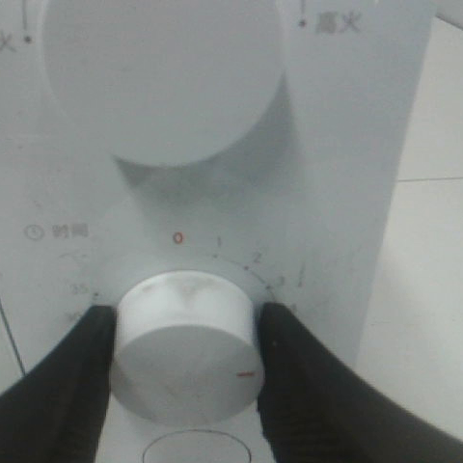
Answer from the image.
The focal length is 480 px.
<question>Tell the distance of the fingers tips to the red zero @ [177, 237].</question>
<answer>Close to 2.7 cm.</answer>
